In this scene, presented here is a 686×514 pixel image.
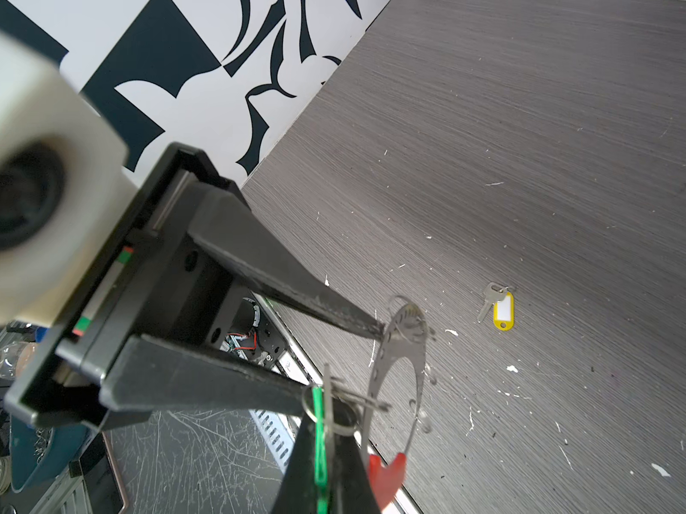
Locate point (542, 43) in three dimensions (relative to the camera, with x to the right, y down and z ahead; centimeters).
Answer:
(31.7, -32.1, 48.9)

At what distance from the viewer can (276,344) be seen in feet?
1.59

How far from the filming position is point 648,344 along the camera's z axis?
0.33 meters

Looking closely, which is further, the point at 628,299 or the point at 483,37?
the point at 483,37

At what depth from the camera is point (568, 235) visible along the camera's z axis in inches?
15.24

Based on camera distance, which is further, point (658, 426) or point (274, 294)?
point (658, 426)

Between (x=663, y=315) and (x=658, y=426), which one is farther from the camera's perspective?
(x=663, y=315)

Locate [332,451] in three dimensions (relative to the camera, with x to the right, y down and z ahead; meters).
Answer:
(-0.003, 0.045, 0.072)

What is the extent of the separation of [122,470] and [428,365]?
0.60 meters

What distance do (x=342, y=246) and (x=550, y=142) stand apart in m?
0.33

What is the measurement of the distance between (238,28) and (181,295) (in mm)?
621

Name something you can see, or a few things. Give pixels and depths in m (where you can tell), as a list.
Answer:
- yellow key (502, 311): 0.384 m
- keyring (399, 352)
- green key (320, 444): 0.073 m

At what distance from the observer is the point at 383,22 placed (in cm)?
64.3

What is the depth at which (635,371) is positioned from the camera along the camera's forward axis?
325 millimetres

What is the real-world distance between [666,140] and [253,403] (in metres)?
0.54

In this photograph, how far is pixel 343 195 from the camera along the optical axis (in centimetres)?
53.5

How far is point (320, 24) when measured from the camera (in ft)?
2.11

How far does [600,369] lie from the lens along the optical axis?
0.34 m
